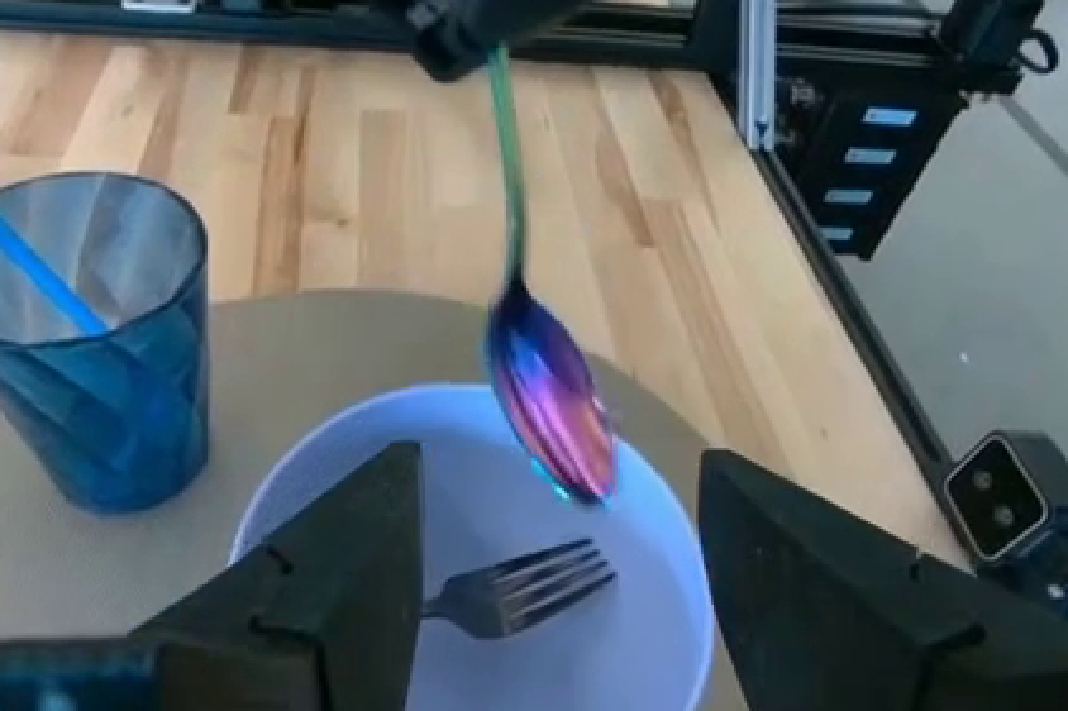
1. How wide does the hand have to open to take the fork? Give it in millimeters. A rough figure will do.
About 24 mm
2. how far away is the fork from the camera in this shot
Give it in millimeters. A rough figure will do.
About 289 mm
